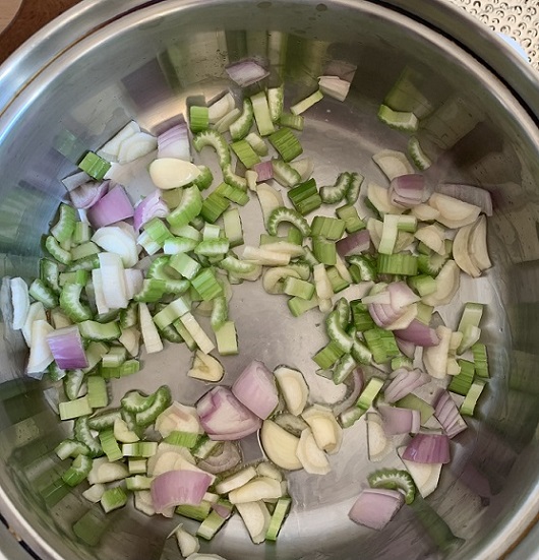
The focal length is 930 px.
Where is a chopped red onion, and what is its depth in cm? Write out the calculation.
Position in the image: (226, 416)
Endpoints: (198, 400), (253, 432)
Size in pixels = √((253 − 198)² + (432 − 400)²) = 64 px
True size ≈ 2.7 cm
Depth = focal length × true size ÷ size in pixels = 930 × 2.7 ÷ 64 = 39.2 cm
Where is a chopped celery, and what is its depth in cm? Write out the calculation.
Position in the image: (394, 482)
Endpoints: (370, 474), (415, 490)
Size in pixels = √((415 − 370)² + (490 − 474)²) = 48 px
True size ≈ 2.1 cm
Depth = focal length × true size ÷ size in pixels = 930 × 2.1 ÷ 48 = 40.7 cm
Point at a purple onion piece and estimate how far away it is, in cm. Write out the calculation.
Position in the image: (246, 72)
Endpoints: (227, 72), (268, 72)
Size in pixels = 268 − 227 = 41 px
True size ≈ 1.8 cm
Depth = focal length × true size ÷ size in pixels = 930 × 1.8 ÷ 41 = 40.8 cm
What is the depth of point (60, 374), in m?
0.401
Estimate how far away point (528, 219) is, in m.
0.392
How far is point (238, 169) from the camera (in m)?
0.427
